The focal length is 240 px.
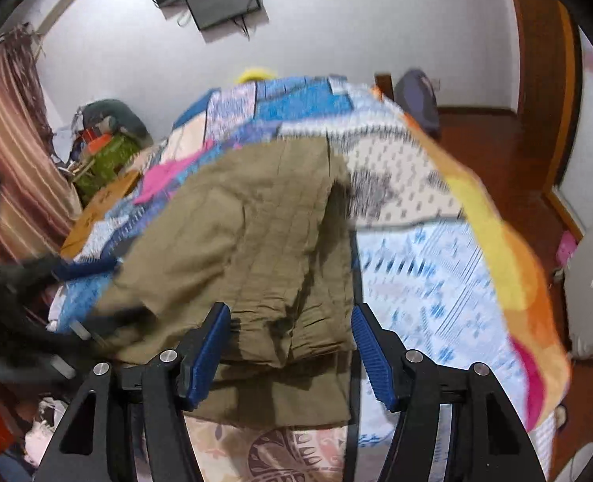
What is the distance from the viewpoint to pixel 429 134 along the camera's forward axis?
1.23m

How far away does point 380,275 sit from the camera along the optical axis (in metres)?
0.19

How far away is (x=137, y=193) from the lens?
625mm

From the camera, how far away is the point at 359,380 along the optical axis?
136mm

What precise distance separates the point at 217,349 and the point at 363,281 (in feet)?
0.43

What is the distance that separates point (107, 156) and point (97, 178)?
17.5 cm

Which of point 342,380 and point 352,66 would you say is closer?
point 342,380

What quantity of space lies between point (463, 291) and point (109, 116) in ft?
6.60

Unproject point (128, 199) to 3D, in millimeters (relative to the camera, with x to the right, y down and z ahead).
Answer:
(-484, -125, 575)

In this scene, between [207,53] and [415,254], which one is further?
[207,53]

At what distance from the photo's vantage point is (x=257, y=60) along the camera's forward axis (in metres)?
1.21

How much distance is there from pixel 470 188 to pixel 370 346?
0.29 m

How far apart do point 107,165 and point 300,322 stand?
1.77m

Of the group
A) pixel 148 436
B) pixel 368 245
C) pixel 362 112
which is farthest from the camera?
pixel 362 112

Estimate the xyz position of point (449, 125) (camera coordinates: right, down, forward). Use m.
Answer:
(1.072, -0.816, 1.317)

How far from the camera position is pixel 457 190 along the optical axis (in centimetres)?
24.6

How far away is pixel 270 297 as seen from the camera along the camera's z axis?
0.13 metres

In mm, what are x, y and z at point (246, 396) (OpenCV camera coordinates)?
(-28, 90, 118)

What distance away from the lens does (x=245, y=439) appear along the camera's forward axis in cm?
11.3

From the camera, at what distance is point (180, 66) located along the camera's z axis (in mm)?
1171

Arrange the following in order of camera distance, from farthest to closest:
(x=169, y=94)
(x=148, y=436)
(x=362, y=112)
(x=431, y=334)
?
1. (x=169, y=94)
2. (x=362, y=112)
3. (x=431, y=334)
4. (x=148, y=436)

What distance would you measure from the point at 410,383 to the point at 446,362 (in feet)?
0.35

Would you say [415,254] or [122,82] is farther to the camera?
[122,82]
